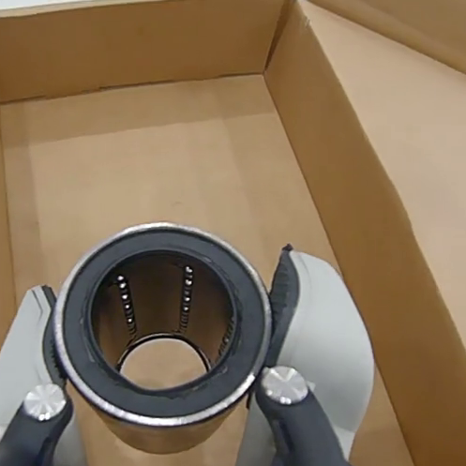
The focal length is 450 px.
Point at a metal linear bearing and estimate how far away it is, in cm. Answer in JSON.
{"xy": [164, 410], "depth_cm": 9.9}
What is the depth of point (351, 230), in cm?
27.0
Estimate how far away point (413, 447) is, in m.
0.241
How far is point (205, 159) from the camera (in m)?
0.312
